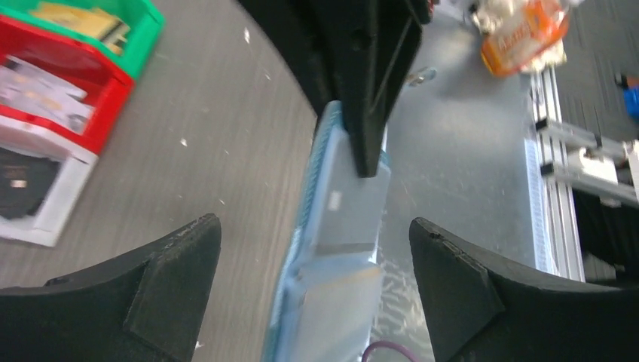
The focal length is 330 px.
How far is the spot at [184, 297] from where the picture was taken?
A: 4.2 cm
B: 10.9 cm
C: 6.8 cm
D: 17.5 cm
-> B
Can you tell me which is farther away, the spot at [118, 323] or the spot at [230, 283]?
A: the spot at [230, 283]
B: the spot at [118, 323]
-> A
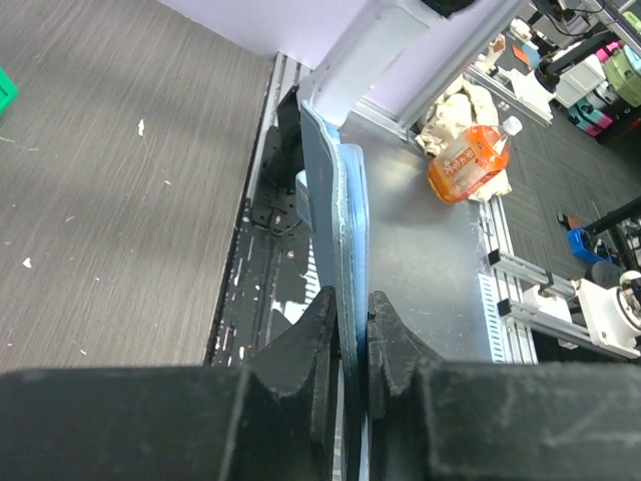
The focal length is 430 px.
How far is the spot at [505, 92] from where the picture was taken?
A: 47.8 cm
B: 129.9 cm
C: 78.8 cm
D: 214.3 cm
-> B
Can you tell me which is farther away, the spot at [606, 106] or the spot at [220, 215]?
A: the spot at [606, 106]
B: the spot at [220, 215]
-> A
